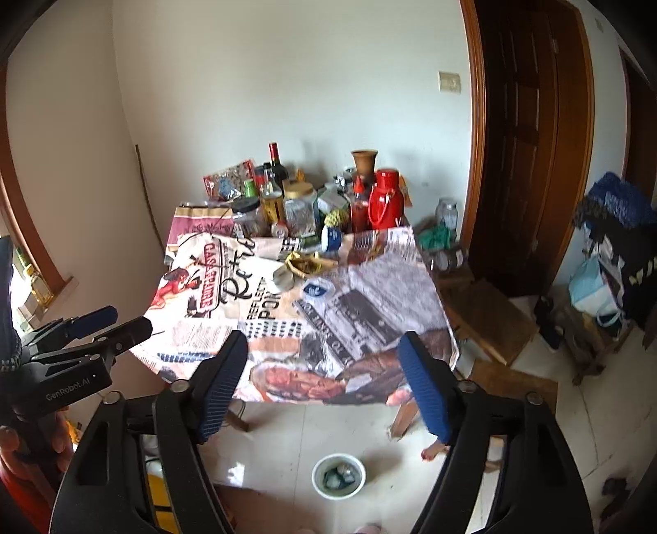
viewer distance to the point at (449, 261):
36 inches
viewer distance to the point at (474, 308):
32 inches
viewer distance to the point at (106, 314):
7 inches
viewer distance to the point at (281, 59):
27 inches
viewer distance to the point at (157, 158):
37 inches
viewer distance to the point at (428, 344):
17 inches
